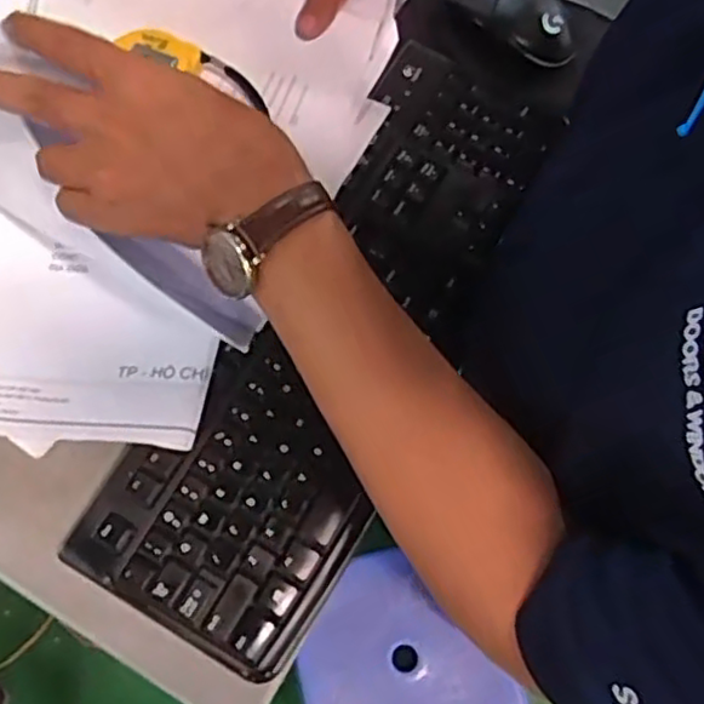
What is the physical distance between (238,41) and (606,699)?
0.48 m

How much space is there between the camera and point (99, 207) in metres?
0.38

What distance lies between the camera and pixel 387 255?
526mm

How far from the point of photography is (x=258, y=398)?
0.49 m

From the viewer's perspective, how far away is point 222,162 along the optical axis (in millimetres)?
359

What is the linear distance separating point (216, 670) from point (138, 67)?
1.089ft

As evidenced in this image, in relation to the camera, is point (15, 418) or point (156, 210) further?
point (15, 418)

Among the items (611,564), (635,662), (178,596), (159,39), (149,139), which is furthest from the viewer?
(159,39)

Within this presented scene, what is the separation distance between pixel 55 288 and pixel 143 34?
0.19 meters

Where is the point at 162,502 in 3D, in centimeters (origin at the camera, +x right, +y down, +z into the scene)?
(-11.5, 9.1, 46.6)

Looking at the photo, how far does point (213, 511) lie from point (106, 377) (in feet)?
0.37

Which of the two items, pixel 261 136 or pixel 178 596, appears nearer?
pixel 261 136

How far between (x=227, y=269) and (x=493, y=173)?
263 mm

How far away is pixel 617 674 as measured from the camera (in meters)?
0.29

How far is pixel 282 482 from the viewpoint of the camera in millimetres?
473

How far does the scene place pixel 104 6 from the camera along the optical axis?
56.2cm

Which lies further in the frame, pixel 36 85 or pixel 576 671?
pixel 36 85

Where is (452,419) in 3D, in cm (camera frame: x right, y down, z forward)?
(4.6, 3.1, 35.8)

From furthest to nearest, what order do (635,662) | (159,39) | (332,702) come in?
(332,702) > (159,39) > (635,662)

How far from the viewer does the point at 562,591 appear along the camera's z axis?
0.33 meters

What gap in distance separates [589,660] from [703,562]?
69 millimetres

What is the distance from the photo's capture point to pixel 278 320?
36.8 cm

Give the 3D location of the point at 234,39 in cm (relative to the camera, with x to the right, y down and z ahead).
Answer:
(-8.6, -22.9, 55.7)
